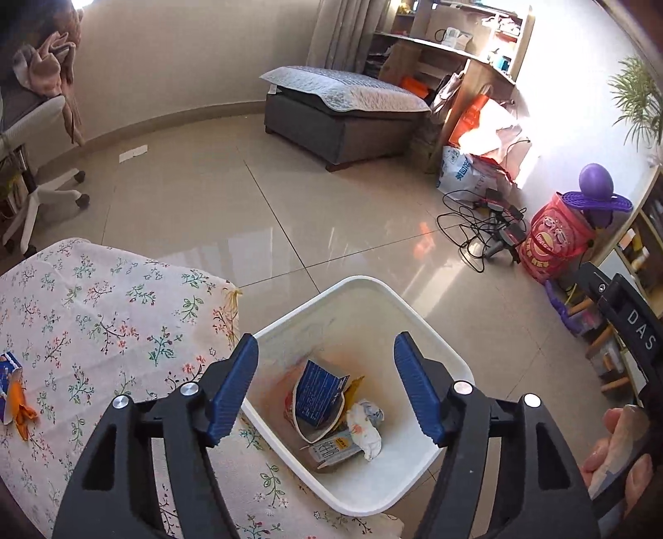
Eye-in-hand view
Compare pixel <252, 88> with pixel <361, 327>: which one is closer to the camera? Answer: Pixel <361, 327>
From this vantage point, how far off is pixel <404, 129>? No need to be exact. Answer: 43 inches
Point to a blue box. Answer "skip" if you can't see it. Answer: <321, 392>
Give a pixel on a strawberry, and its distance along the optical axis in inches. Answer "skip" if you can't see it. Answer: skip
